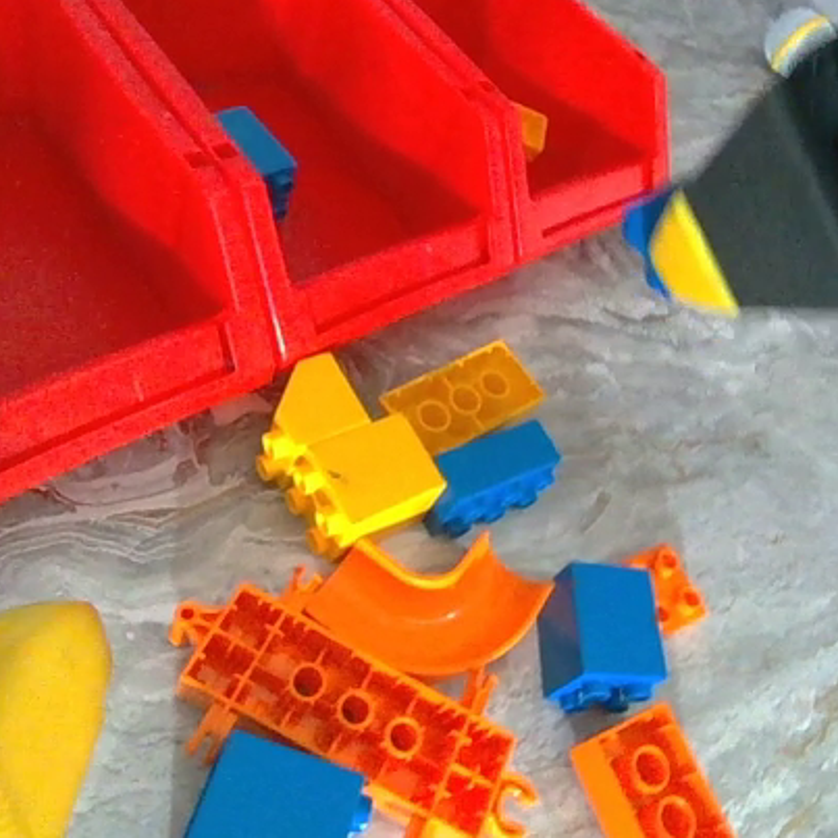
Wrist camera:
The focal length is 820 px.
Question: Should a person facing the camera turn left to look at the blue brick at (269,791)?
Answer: no

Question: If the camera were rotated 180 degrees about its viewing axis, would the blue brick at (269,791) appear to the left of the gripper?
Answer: no

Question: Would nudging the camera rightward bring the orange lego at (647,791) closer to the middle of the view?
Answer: yes

